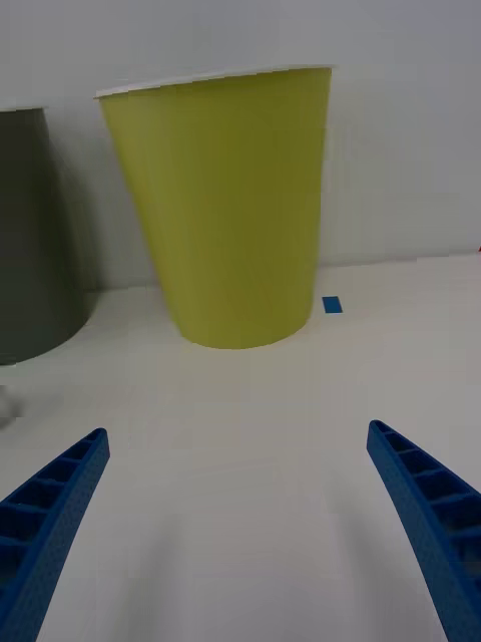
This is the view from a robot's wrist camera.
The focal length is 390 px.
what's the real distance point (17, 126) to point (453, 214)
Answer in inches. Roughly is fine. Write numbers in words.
twenty inches
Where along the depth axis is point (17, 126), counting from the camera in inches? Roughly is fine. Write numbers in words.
thirteen inches
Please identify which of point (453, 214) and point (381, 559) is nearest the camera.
point (381, 559)
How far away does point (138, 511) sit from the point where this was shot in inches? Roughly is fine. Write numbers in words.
ten inches
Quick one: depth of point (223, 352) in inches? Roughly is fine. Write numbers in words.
fifteen inches
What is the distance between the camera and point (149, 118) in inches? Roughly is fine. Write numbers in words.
eleven inches
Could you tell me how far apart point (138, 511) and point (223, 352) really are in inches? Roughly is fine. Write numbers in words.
seven inches
